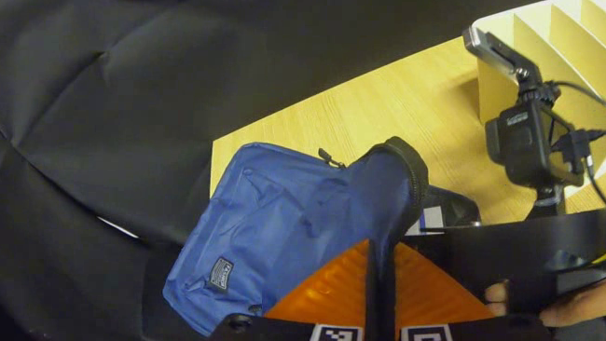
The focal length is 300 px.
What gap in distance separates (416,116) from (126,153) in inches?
24.36

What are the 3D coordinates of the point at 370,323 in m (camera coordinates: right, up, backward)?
(0.018, -0.057, -0.083)

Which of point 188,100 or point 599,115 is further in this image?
point 188,100

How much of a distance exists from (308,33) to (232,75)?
6.67 inches

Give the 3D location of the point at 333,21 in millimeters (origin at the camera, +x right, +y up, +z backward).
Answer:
(43, 295, -464)

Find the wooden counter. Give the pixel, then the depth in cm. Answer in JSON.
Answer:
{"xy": [391, 108], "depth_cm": 51.7}

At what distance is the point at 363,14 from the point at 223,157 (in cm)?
43.9

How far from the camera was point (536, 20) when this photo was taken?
0.282 meters

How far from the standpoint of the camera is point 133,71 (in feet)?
1.540

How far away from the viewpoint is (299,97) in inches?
24.32

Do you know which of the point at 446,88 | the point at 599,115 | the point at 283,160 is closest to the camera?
the point at 599,115

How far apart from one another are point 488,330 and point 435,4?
0.600 m

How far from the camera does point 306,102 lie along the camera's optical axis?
0.626 metres

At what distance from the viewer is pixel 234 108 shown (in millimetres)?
609

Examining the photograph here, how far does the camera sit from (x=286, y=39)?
48.5cm

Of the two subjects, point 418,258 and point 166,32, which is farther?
point 166,32

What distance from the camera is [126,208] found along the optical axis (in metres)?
0.644

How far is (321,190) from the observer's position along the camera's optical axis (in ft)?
1.209
